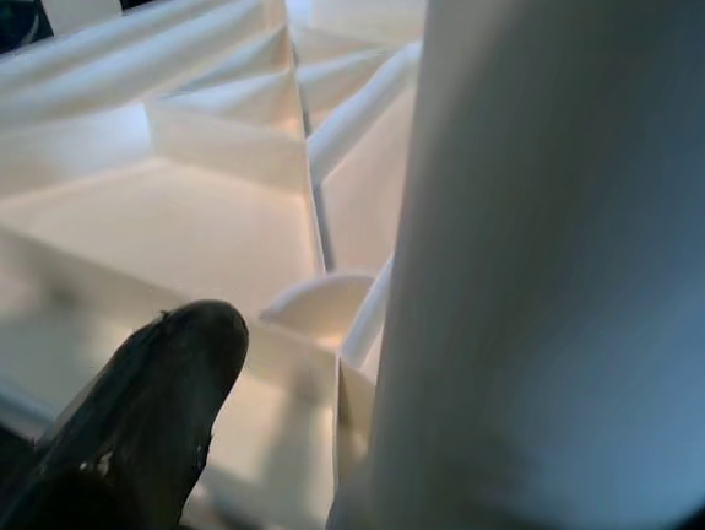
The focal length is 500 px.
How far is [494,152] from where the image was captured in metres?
0.04

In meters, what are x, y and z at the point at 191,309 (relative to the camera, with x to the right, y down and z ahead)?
(-0.028, 0.008, 0.087)

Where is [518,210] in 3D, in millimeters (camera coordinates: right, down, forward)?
(15, -5, 44)

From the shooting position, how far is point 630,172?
0.04 meters

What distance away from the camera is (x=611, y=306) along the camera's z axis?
4.4 cm

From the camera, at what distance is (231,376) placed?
0.294ft

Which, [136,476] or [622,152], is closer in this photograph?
[622,152]

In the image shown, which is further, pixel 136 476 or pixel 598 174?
pixel 136 476

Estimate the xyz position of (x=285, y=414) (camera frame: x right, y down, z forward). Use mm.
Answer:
(-19, 42, 139)

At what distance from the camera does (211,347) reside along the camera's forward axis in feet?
0.27

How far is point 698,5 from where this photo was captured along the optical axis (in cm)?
5.1

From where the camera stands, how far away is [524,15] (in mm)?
42

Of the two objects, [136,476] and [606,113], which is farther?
[136,476]

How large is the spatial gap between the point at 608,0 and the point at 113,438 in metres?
0.07

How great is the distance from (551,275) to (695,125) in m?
0.03

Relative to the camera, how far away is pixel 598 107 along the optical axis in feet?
0.13

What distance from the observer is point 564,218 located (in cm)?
4.2

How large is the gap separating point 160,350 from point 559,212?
59mm

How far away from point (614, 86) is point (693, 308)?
0.79 inches

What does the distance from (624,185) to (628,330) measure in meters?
0.01
